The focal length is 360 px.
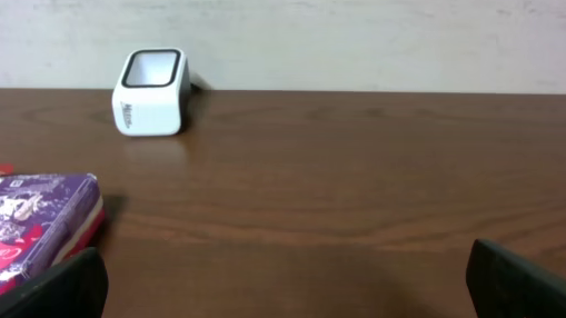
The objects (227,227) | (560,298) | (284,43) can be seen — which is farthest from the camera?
(284,43)

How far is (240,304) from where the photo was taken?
10.84 inches

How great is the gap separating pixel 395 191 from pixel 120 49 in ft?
1.614

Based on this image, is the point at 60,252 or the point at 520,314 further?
the point at 60,252

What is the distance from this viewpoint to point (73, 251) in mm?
286

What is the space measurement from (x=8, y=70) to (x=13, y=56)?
33mm

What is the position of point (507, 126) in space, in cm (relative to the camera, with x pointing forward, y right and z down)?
(50.1, 31.3, -4.6)

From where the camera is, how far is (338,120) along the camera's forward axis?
51.9cm

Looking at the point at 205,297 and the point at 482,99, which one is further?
the point at 482,99

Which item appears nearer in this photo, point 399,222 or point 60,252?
point 60,252

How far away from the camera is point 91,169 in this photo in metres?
0.425

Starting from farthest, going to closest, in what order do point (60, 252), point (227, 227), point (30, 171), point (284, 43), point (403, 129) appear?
1. point (284, 43)
2. point (403, 129)
3. point (30, 171)
4. point (227, 227)
5. point (60, 252)

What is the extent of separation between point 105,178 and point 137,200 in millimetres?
66

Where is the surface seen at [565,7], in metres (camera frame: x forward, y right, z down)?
(0.521, 0.414, -0.223)

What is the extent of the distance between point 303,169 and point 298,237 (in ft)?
0.355

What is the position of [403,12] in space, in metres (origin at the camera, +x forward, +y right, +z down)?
(0.537, 0.181, -0.221)

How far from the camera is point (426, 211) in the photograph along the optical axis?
14.10 inches

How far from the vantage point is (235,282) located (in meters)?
0.291

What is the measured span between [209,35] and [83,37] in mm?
212

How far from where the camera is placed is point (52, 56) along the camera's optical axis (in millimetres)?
603

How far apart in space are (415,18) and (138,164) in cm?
44.9

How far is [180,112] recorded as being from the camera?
47.6 centimetres

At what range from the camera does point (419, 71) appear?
1.919 ft
